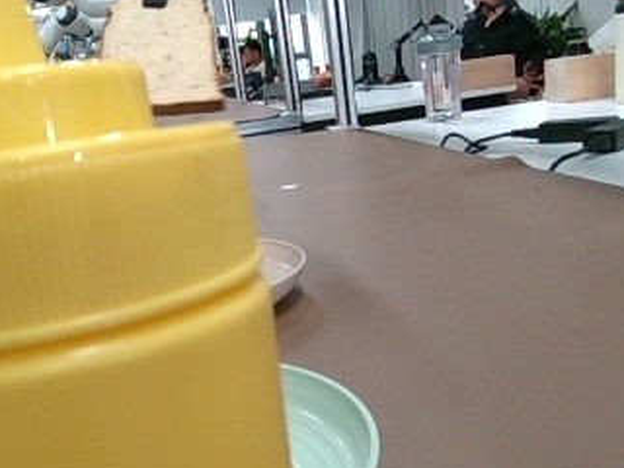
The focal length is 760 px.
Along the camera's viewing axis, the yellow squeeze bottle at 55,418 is 0.081 m out.
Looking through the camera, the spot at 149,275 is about 0.086 m away.
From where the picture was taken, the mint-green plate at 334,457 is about 0.311 m away.
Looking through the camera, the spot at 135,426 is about 0.085 m away.
